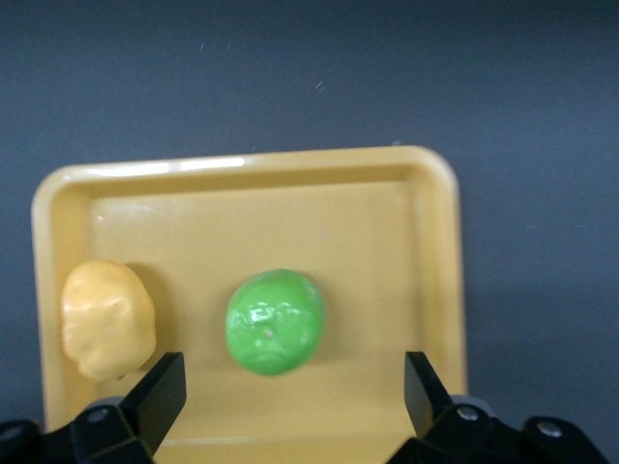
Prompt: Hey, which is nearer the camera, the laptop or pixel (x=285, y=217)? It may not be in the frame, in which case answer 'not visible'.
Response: not visible

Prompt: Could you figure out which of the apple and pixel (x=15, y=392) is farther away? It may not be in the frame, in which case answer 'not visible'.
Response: Pixel (x=15, y=392).

